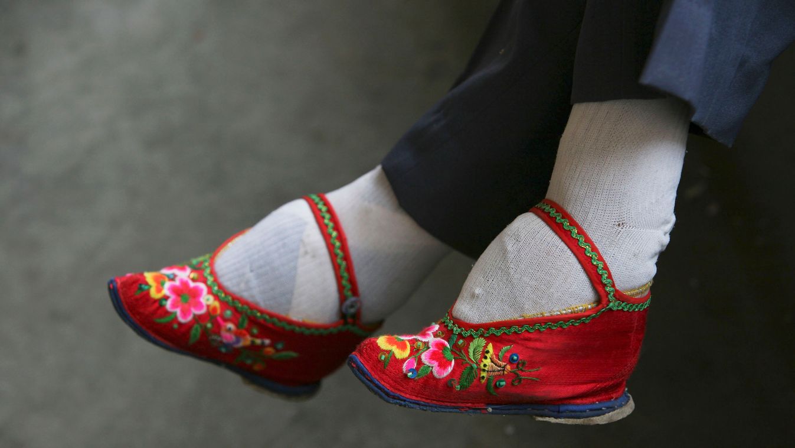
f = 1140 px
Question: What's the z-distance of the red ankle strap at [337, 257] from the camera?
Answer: Measured from the camera, the red ankle strap at [337, 257] is 60.6cm away.

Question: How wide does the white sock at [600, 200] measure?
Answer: For the white sock at [600, 200], the width is 6.1cm.

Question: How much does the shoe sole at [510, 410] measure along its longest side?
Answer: Measured along its longest side, the shoe sole at [510, 410] is about 12.5cm.

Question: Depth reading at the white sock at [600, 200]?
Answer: The white sock at [600, 200] appears at a camera distance of 49.8cm.

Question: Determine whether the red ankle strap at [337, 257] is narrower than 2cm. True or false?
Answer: True

